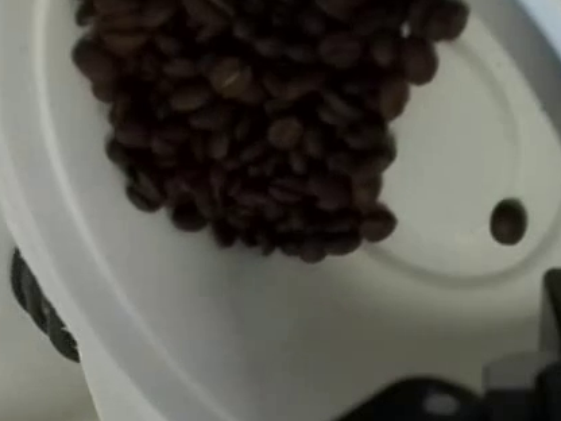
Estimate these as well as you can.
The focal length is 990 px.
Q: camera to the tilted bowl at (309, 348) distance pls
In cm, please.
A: 23.5 centimeters
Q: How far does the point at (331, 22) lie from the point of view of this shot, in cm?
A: 19.8 centimeters
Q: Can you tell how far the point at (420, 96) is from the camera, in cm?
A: 20.5 centimeters
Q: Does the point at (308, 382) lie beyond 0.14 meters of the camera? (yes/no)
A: Yes
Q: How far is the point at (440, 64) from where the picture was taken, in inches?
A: 7.8 inches
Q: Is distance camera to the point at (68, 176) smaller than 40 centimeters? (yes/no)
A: Yes
